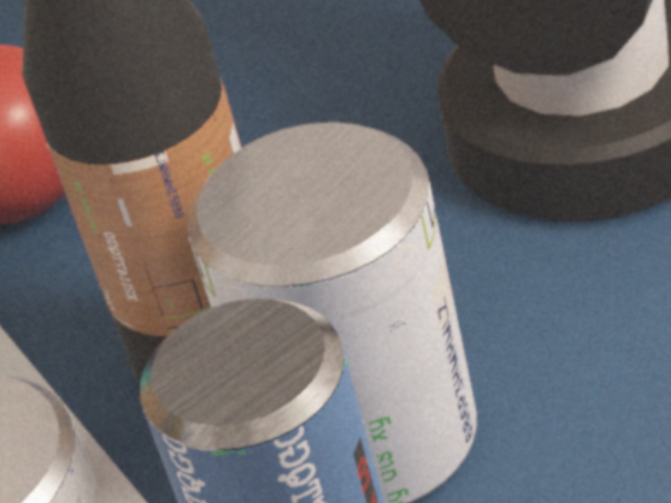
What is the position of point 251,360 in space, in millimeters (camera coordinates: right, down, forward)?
(-21, 27, 452)

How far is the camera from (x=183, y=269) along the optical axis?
1.934 feet

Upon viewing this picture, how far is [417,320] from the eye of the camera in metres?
0.541

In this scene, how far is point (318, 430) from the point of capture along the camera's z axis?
1.454ft

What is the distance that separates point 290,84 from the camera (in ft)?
2.547

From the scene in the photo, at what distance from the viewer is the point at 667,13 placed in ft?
2.299

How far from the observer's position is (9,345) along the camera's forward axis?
682 millimetres

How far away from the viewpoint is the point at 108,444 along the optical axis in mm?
632

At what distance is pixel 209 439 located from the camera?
437 mm

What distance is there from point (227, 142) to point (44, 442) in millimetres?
115

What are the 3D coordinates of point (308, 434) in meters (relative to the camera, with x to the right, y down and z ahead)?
(-0.007, 0.045, 0.441)

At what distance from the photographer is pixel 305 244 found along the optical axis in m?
0.521

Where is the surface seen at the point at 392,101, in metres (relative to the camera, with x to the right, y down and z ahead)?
(0.024, -0.063, 0.753)
